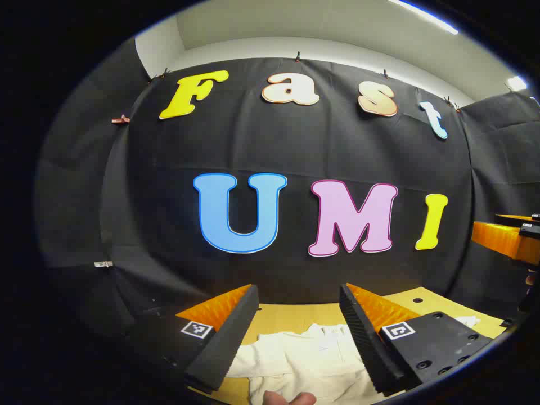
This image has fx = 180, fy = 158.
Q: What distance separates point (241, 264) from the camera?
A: About 65 cm
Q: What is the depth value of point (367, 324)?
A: About 6 cm
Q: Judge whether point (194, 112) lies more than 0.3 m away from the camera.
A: Yep
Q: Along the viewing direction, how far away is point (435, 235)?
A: About 56 cm
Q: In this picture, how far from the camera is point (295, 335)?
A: About 46 cm
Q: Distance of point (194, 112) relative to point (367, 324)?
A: About 83 cm
